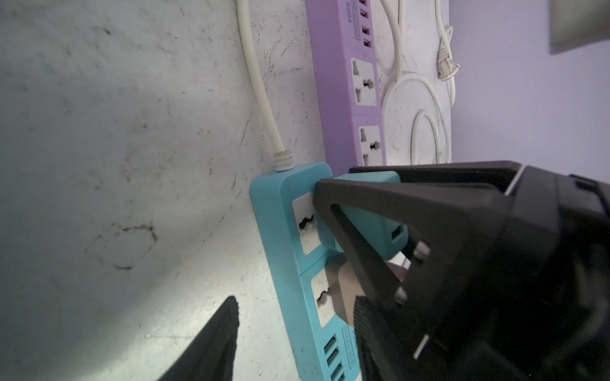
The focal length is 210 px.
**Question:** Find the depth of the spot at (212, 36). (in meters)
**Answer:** 0.126m.

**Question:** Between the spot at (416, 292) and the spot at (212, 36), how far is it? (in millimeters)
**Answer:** 157mm.

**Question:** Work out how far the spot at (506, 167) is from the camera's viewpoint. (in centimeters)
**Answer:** 9.1cm.

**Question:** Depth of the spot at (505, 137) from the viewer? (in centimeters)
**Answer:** 45.6cm.

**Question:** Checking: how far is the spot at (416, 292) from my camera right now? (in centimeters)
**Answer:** 7.2cm.

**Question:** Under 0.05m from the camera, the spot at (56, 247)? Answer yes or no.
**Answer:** No.

